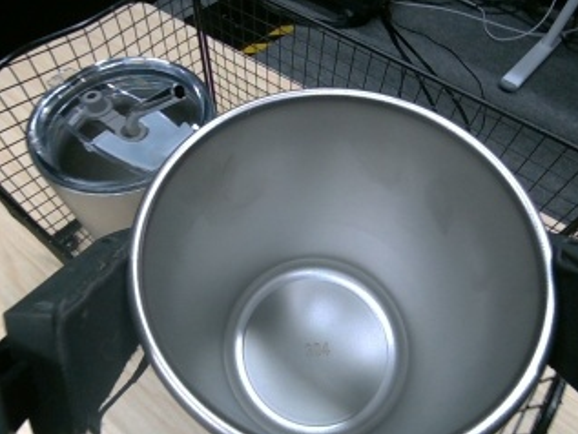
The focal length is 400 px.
farthest of the tumbler near <340, 272> and the spot at <77, 170>: The spot at <77, 170>.
